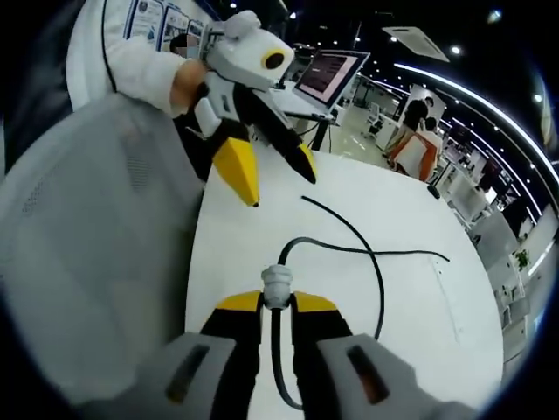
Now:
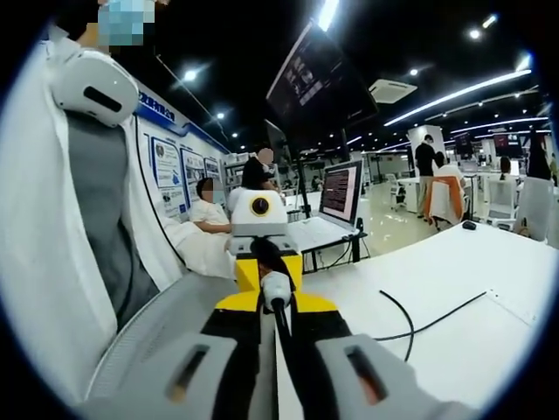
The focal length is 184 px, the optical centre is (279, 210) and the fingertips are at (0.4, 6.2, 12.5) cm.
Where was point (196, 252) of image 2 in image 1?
[132, 70]
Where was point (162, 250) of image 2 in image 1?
[93, 63]
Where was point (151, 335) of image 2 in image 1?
[42, 169]
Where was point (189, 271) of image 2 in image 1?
[115, 92]
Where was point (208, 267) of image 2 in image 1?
[142, 90]
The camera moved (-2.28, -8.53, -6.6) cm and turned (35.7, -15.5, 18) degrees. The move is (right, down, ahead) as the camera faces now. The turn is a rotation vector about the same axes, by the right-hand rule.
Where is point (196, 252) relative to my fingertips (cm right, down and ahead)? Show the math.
Same point in image 1: (132, 70)
Lens distortion: too large to triangulate
Estimated depth ≈ 29.7 cm
Right of the camera ≈ -14.7 cm
Down from the camera ≈ 7.4 cm
From the fingertips = (right, down, depth) - fingertips = (-14.7, 7.4, 29.7) - (0.4, 6.2, 12.5) = (-15.1, 1.2, 17.2) cm
Between the fingers? no
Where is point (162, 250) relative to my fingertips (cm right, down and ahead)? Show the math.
Same point in image 1: (93, 63)
Lens distortion: too large to triangulate
Estimated depth ≈ 26.0 cm
Right of the camera ≈ -19.6 cm
Down from the camera ≈ 6.8 cm
From the fingertips = (right, down, depth) - fingertips = (-19.6, 6.8, 26.0) - (0.4, 6.2, 12.5) = (-20.0, 0.6, 13.5) cm
Between the fingers? no
